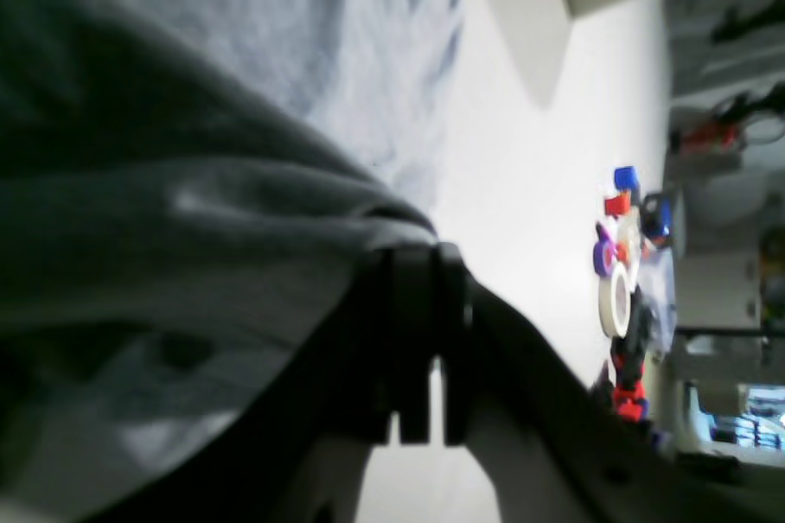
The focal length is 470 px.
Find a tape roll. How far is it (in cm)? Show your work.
Location: (615, 295)
Edge pixels: (614, 266), (614, 336)
Span in pixels = 336 − 266 = 70 px
Physical span ≈ 11.2 cm
Depth = focal length × physical span / span in pixels = 470 × 11.2 / 70 = 75.2 cm
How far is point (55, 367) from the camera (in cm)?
14.1
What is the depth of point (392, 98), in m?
0.307
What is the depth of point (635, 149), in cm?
107.0
